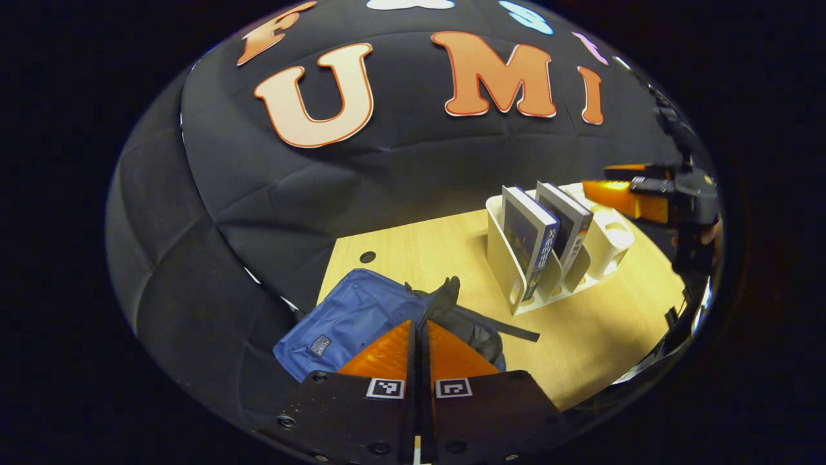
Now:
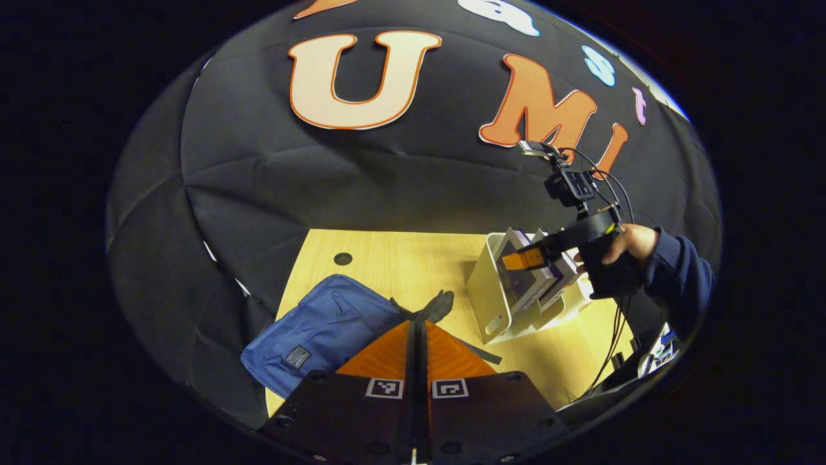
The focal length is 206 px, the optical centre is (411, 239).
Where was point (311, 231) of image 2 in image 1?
[338, 240]
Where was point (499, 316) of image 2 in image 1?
[517, 281]
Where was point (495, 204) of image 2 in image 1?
[497, 174]
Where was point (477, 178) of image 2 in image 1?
[466, 153]
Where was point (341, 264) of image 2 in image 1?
[366, 262]
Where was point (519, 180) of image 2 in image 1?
[509, 143]
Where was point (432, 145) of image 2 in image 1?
[409, 135]
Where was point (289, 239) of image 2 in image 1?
[320, 251]
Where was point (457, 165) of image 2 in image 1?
[441, 145]
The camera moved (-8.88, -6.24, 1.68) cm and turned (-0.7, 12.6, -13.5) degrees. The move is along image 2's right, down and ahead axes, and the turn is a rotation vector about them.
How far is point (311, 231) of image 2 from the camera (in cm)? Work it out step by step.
In image 1: (338, 240)
Lens distortion: too large to triangulate
Depth by eye ~ 70.5 cm
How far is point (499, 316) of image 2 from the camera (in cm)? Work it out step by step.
In image 1: (517, 281)
Lens distortion: too large to triangulate
Depth by eye ~ 38.7 cm
